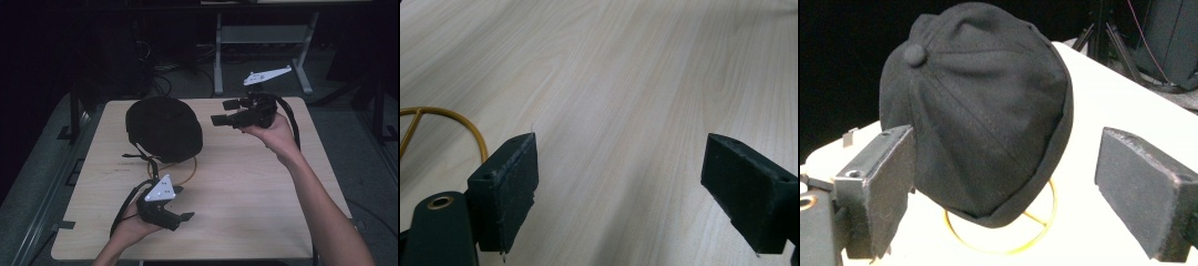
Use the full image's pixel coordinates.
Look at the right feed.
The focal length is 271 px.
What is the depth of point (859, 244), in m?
0.069
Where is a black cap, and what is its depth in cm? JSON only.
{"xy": [983, 116], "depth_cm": 18.3}
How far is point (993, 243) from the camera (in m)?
0.336
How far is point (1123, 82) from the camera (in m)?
0.492
